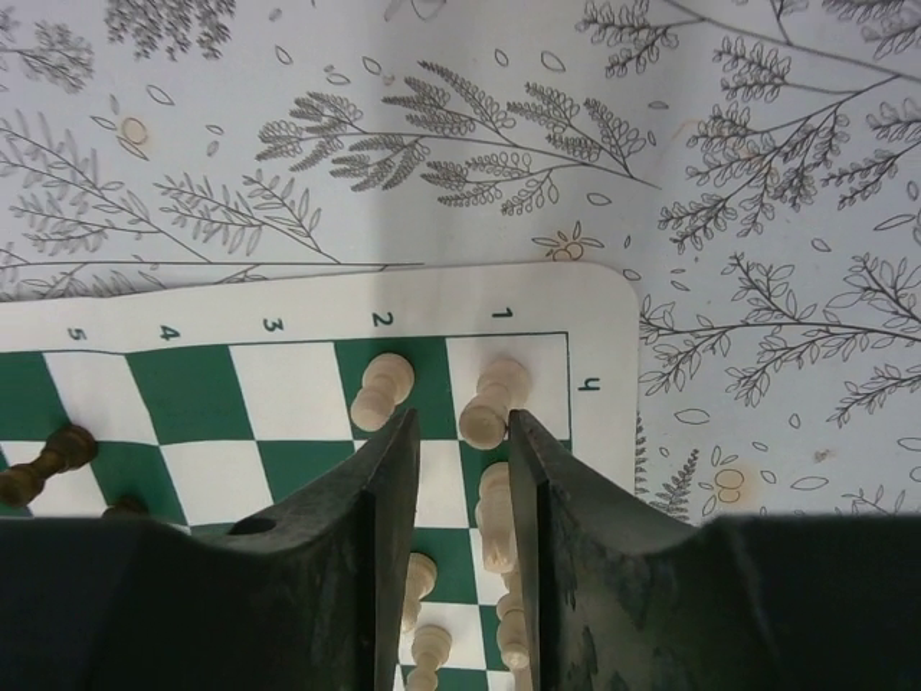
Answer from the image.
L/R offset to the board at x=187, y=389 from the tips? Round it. Left: 4 inches.
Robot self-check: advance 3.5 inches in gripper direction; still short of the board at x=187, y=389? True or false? False.
